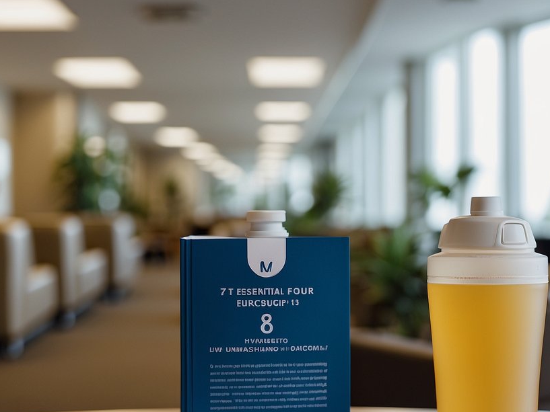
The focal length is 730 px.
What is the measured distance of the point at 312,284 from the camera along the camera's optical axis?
0.75 metres

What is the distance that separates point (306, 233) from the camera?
6.46 metres

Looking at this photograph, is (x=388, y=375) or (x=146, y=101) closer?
(x=388, y=375)

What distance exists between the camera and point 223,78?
1063 centimetres

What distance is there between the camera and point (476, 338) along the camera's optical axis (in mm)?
688

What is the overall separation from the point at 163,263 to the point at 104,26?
29.1 ft

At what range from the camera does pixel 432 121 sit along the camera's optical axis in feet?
35.7

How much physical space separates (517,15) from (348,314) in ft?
27.0

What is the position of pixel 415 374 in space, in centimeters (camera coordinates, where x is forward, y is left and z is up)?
(165, -32, -38)

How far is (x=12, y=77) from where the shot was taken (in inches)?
416

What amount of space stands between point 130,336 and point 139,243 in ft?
27.3

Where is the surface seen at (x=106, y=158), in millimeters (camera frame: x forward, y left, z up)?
(12145, 2782, 777)

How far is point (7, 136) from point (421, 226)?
6975 mm

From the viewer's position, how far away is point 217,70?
10036mm

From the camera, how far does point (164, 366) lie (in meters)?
4.50

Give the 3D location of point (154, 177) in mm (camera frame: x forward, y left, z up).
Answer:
(23011, 3778, 882)

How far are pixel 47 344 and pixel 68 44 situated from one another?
14.2 ft

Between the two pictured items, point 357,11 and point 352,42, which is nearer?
point 357,11

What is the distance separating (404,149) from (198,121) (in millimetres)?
5714

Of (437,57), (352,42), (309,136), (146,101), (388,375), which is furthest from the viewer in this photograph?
(309,136)

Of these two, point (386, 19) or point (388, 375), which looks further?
point (386, 19)

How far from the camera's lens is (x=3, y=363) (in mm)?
4544

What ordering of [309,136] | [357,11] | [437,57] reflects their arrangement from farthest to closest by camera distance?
1. [309,136]
2. [437,57]
3. [357,11]
